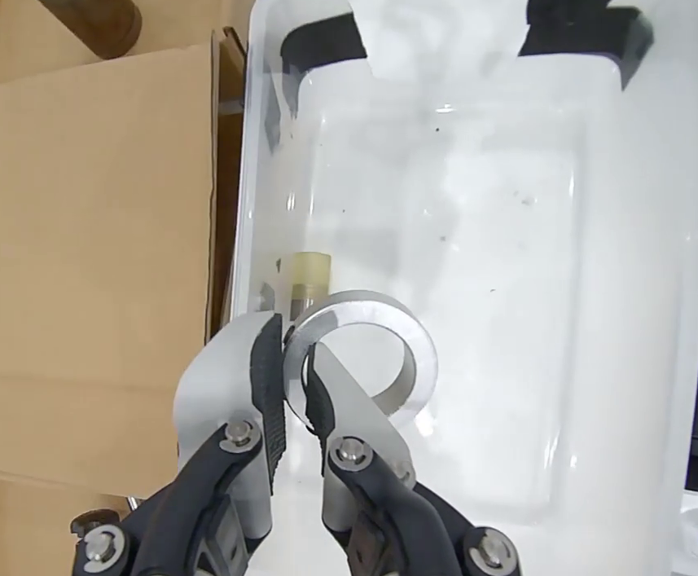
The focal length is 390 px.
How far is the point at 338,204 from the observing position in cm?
28.3

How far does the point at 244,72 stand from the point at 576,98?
0.693 feet

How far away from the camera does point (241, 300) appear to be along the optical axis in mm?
184

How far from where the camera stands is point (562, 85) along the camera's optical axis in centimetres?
28.0

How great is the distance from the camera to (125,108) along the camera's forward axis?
0.795 ft

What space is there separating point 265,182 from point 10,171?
7.77 inches

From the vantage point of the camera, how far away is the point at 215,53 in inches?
9.36

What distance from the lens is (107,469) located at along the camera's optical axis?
0.668ft

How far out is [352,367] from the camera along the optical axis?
0.870 feet

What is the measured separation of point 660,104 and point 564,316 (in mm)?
118

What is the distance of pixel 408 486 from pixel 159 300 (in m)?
0.203

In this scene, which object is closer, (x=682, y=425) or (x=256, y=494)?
(x=256, y=494)

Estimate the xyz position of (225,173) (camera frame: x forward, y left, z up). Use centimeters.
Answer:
(24.5, 7.6, 7.1)

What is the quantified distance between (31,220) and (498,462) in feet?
1.157

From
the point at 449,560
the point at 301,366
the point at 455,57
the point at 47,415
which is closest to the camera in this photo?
the point at 449,560

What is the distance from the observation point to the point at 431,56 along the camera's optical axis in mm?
295

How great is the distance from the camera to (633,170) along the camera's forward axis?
0.811 ft

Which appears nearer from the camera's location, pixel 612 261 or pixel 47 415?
pixel 47 415

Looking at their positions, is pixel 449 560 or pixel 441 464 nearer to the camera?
pixel 449 560

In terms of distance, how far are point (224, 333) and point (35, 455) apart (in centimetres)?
21.4

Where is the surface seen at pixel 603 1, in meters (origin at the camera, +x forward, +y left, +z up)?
(0.206, -0.117, 0.132)

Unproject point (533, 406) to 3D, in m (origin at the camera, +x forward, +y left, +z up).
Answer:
(0.255, -0.116, -0.075)

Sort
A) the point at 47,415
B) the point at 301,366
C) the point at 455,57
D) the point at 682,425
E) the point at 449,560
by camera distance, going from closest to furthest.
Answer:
1. the point at 449,560
2. the point at 301,366
3. the point at 682,425
4. the point at 47,415
5. the point at 455,57
